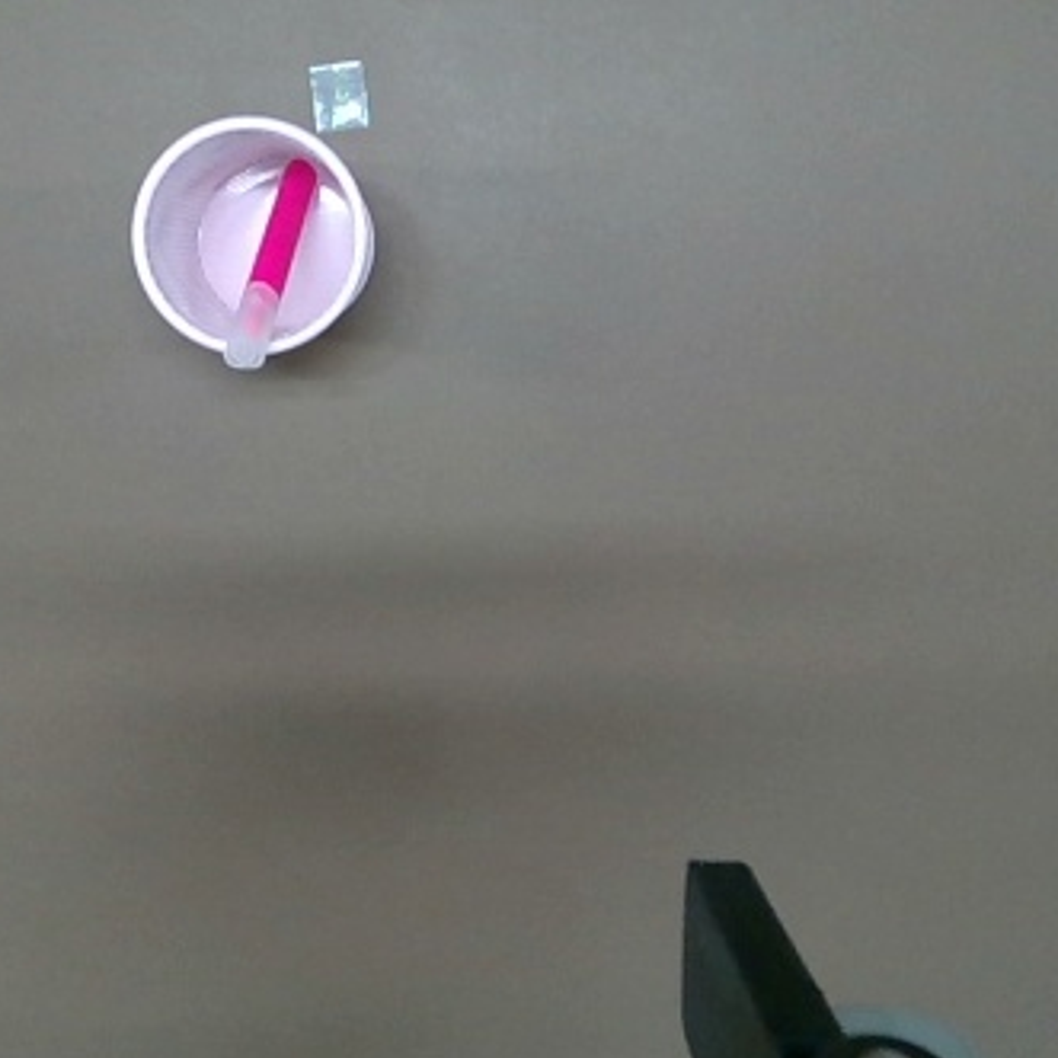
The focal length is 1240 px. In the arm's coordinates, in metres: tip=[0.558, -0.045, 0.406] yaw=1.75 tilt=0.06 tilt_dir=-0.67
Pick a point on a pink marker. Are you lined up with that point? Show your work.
Pink marker: at (247, 340)
Going straight down, the gripper lands at: (422, 440)
Offset right in the picture ≈ -0.060 m
Offset up in the picture ≈ 0.054 m
Picture right, in the arm's axes = (cos(yaw), sin(yaw)) = (cos(1.75), sin(1.75)) = (-0.178, 0.984)
Picture up, in the arm's axes = (-sin(yaw), cos(yaw)) = (-0.984, -0.178)
Move = offset right · picture right + offset up · picture up = -0.060 · (-0.178, 0.984) + 0.054 · (-0.984, -0.178) = (-0.042, -0.069) m
New position = tip + move = (0.558, -0.045) + (-0.042, -0.069) = (0.516, -0.114) m
Length of the move = √((-0.042)² + (-0.069)²) = 0.081 m
Lined up (within 0.02 m)? 0.081 ≥ 0.02, so no
